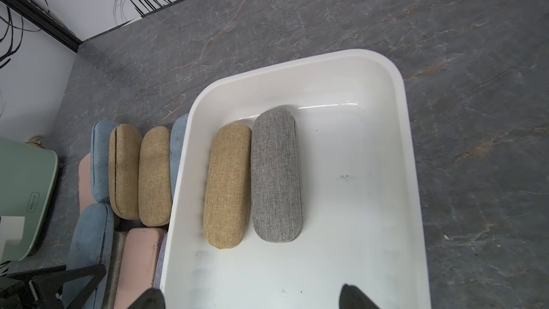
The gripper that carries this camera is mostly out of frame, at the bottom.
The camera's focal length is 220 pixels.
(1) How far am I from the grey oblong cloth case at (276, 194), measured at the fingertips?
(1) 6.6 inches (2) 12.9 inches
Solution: 1
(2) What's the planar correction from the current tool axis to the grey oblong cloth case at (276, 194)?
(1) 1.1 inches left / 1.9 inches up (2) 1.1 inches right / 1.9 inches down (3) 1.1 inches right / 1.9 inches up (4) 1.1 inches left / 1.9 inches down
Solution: 2
